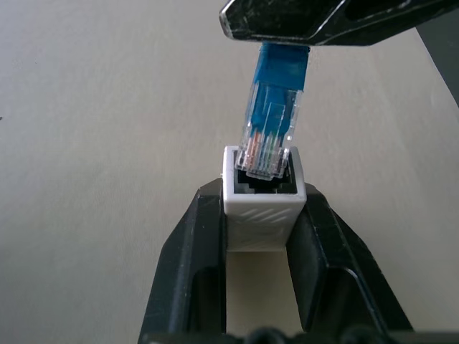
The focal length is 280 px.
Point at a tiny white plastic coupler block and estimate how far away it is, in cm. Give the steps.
Pixel: (260, 218)
Opposite edges: (223, 198), (305, 198)
Size in the image = 305 − 223 = 82 px
Real size ≈ 2.1 cm
Depth = focal length × real size / size in the image = 280 × 2.1 / 82 = 7.2 cm
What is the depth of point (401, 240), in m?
0.12
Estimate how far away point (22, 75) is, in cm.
12.6
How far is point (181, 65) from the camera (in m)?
0.15
